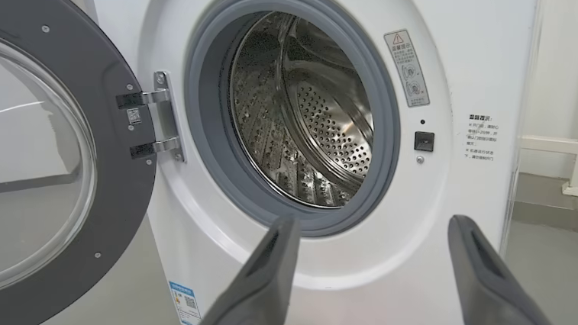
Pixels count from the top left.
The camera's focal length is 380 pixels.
Question: What's the camera depth reading for the drum at <308, 113>? Reply in plain English.
Answer: Estimated at 85.0 cm.

Question: Which of these two is further from the camera: the spot at <430, 316>, the spot at <577, 142>? Reply in plain English.
Answer: The spot at <577, 142> is the more distant one.

Question: Is the spot at <426, 92> nearer to the camera than the spot at <250, 14>, or the other way round? Reply in plain English.
Answer: The spot at <426, 92> is in front.

Question: Give me the depth of the spot at <451, 121>. Reply in plain English.
Answer: Approximately 35.7 cm.

Question: Is the spot at <213, 65> further back in the scene than the spot at <557, 52>?
Answer: No.

Question: If you measured straight from the drum at <308, 113> to the spot at <430, 316> with a ruler, what would you get? Reply in plain English.
Answer: It comes to 52.3 cm.

Question: Estimate, in the real 3D scene, the distance from the spot at <426, 92> to the spot at <213, 65>. Reply in plain English.
Answer: ~31.5 cm

